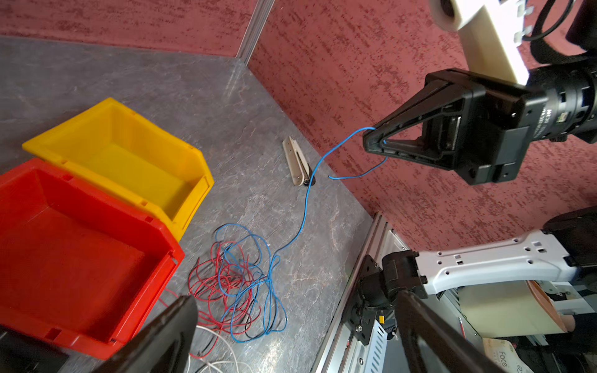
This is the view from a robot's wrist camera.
- How far forward, along the gripper's axis, is the red plastic bin at (92, 258) from the tips of the jaws in m?
- roughly 0.132 metres
- How far forward, along the gripper's axis, is the yellow plastic bin at (108, 145) from the tips of the jaws in m?
- roughly 0.266 metres
- Is the gripper currently to the right of the red plastic bin at (92, 258), so that it must move left?
- yes
- By how much, and which way, is the yellow plastic bin at (108, 145) off to the side of the gripper in m?
- 0.302 metres left
